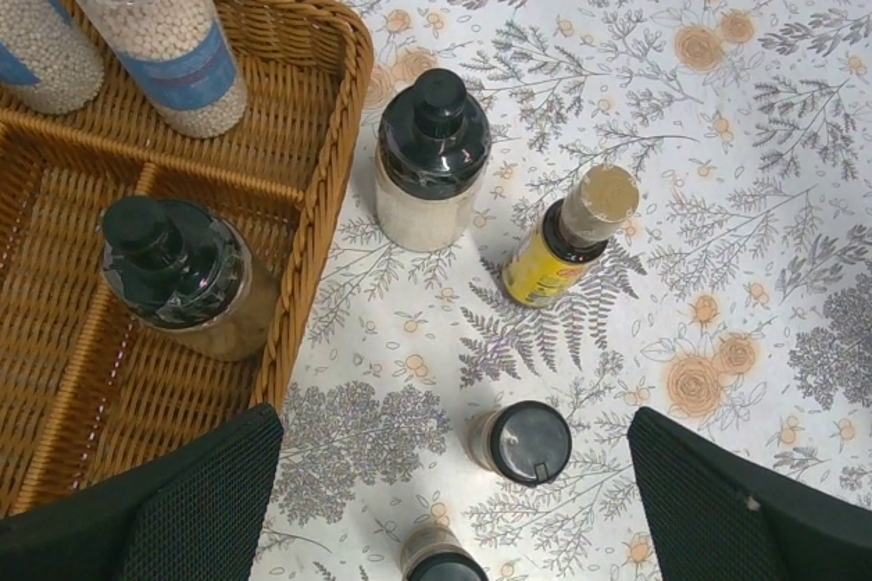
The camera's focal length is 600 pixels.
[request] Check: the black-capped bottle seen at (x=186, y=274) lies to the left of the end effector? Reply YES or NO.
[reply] YES.
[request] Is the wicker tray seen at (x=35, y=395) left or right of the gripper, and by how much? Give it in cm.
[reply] Left: 25.5 cm.
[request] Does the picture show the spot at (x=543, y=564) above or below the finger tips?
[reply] Below.
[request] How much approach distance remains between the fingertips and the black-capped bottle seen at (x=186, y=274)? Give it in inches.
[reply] 4.3 in.
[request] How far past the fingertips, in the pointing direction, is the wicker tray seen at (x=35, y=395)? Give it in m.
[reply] 0.120 m.
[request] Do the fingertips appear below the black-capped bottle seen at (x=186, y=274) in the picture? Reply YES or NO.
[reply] YES.
